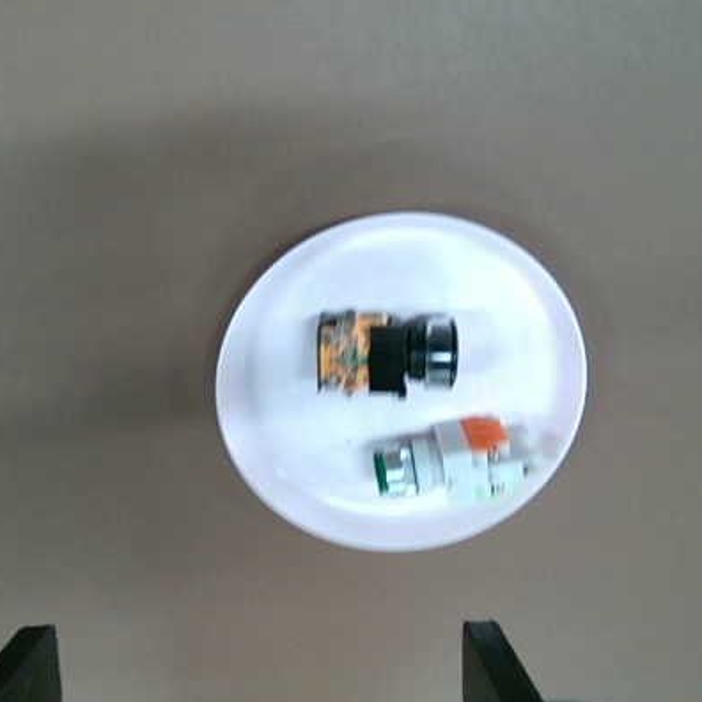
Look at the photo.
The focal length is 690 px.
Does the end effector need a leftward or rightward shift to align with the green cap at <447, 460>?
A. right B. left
A.

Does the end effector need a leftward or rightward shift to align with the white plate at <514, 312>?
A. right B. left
A.

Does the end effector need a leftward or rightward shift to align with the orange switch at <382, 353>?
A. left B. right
B.

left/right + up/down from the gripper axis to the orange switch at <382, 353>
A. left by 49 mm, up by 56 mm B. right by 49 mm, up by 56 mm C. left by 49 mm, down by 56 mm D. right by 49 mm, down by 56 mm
B.

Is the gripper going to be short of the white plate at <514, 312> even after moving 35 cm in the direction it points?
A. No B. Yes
A.

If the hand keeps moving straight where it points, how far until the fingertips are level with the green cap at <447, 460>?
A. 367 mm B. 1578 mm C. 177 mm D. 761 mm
C.

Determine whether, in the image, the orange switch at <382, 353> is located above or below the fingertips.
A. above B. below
A.

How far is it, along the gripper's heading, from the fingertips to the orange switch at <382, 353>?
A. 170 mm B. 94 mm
A.

